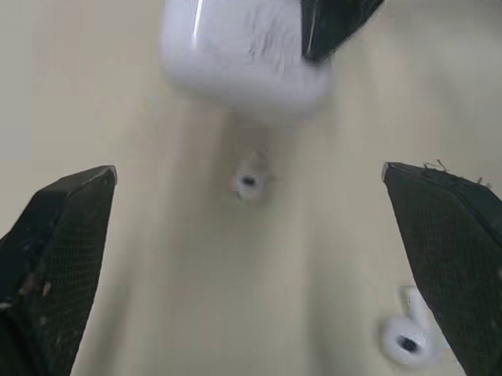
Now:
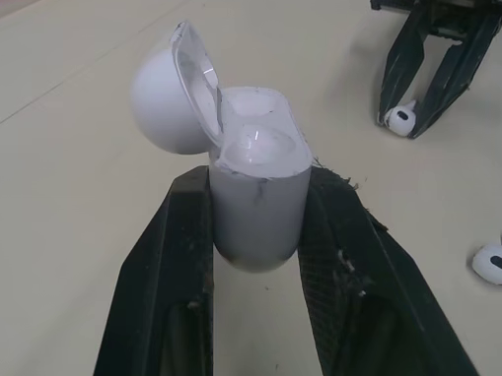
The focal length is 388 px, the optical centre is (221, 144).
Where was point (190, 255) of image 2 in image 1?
on the gripper
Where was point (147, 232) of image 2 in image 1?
on the gripper
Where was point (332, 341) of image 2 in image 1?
on the gripper
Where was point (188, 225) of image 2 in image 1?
on the gripper
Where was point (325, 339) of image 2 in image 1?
on the gripper
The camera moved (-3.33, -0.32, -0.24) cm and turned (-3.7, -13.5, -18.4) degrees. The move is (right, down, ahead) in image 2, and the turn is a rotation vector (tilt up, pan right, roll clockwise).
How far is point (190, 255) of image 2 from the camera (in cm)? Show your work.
In image 1: it moves with the camera, so can't triangulate
Depth ≈ 6.3 cm
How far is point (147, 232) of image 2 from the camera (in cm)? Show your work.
In image 1: it moves with the camera, so can't triangulate
Depth ≈ 6.9 cm
